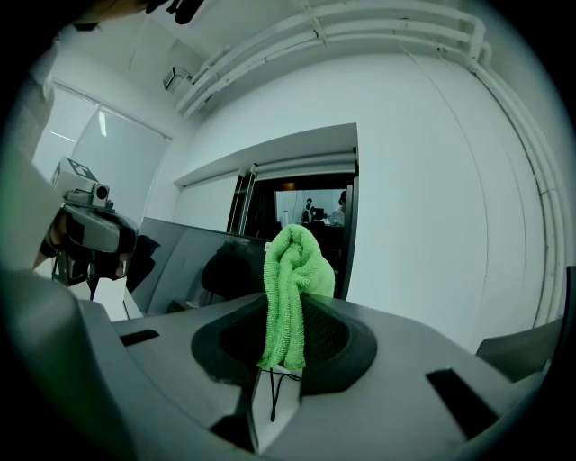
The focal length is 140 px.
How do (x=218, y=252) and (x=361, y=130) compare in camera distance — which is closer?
(x=218, y=252)

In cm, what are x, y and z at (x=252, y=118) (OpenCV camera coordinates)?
(-28.4, -85.9, 87.4)

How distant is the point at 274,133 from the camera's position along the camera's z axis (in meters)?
0.697

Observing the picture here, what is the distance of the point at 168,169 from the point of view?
1.427 meters

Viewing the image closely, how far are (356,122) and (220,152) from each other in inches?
39.39

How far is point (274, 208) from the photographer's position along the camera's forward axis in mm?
1145

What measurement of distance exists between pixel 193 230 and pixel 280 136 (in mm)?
701

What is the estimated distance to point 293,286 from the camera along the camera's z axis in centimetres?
9.1

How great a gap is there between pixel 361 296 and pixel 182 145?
2566mm

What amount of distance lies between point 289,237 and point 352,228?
635 mm

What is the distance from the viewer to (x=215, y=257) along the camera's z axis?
160 mm

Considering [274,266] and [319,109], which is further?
[319,109]

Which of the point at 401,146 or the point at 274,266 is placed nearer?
the point at 274,266

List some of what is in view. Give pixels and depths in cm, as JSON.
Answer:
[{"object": "cloth", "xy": [292, 284], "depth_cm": 9.2}, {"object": "monitor", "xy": [189, 260], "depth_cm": 17.8}]

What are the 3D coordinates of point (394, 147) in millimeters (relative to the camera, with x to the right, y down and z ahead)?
(407, -312, 398)

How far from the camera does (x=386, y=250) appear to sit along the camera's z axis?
366 mm

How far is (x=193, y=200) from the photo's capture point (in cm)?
133.9

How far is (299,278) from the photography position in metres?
0.093
